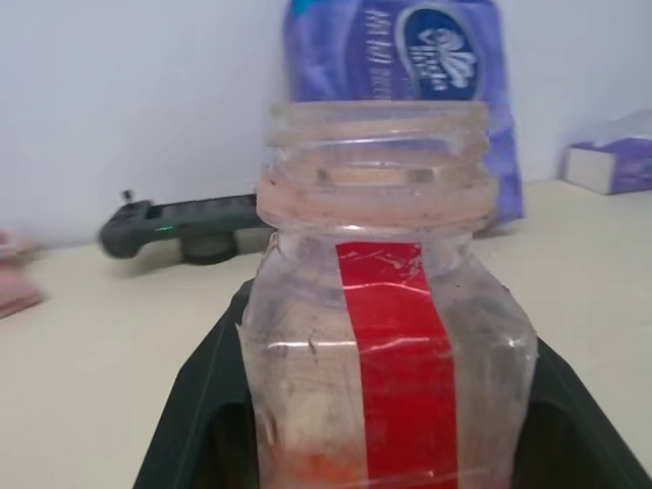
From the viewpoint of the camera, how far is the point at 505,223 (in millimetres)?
499

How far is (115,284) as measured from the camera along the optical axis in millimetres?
396

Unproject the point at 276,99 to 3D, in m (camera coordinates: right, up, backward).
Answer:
(-0.060, 0.179, -0.491)

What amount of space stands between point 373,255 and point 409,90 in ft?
1.277

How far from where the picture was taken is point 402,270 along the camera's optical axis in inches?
2.64

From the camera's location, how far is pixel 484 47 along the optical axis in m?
0.428

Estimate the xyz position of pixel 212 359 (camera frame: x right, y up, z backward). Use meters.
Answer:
(-0.019, -0.019, -0.067)

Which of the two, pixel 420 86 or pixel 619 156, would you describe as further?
pixel 619 156

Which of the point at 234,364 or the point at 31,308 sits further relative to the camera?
the point at 31,308

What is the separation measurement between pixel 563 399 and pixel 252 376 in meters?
0.048

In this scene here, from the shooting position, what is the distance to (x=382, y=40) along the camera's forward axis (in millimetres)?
405

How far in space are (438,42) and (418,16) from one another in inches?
1.30

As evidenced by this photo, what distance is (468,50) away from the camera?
16.71 inches

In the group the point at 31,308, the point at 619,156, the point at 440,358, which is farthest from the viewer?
the point at 619,156

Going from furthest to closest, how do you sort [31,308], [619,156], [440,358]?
[619,156], [31,308], [440,358]

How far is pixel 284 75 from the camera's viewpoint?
0.479 metres

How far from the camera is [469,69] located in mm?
427

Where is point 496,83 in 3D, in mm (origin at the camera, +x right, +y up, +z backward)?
(185, 177, -434)

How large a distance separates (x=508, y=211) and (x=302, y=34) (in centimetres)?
28.8

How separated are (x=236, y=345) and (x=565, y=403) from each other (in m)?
0.053

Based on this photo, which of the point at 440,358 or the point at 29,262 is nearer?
the point at 440,358

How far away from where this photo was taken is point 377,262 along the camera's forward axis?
6.8 centimetres
